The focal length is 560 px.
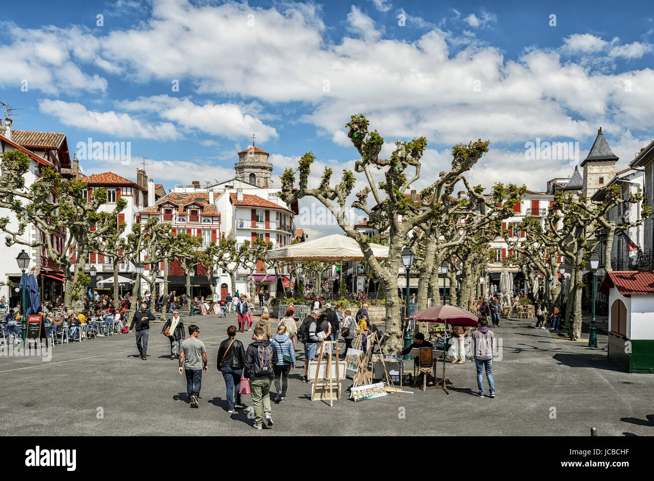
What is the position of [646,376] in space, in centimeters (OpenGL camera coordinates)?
(824, -351, -1434)

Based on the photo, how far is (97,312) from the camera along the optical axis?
98.8 feet

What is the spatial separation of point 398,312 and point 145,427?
9.88 metres

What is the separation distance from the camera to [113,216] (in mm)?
28516

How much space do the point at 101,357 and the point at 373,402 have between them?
992 centimetres

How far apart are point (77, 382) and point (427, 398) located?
8113 millimetres

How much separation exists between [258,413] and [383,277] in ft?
27.7

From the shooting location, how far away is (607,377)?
46.8 ft

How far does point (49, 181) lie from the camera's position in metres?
24.2

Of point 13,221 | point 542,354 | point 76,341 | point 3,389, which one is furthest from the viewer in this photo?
point 13,221

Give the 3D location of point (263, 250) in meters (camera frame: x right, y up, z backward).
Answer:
(-5.96, -0.97, -52.38)

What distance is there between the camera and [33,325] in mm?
19500

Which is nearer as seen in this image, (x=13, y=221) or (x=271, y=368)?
(x=271, y=368)

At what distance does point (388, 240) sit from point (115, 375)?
44.9 m

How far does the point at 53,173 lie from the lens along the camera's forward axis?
23.6 meters

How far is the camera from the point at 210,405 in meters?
11.0

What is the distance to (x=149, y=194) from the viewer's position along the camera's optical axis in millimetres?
68562

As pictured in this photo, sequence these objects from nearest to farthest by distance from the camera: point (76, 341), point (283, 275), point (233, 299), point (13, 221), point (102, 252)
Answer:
1. point (76, 341)
2. point (102, 252)
3. point (13, 221)
4. point (233, 299)
5. point (283, 275)

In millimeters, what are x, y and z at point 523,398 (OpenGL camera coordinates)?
(4167, -3347, -11742)

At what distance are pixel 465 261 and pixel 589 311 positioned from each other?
14.5 m

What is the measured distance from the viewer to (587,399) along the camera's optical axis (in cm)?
1156

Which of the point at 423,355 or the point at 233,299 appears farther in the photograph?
the point at 233,299

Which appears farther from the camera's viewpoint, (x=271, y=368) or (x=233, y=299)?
(x=233, y=299)
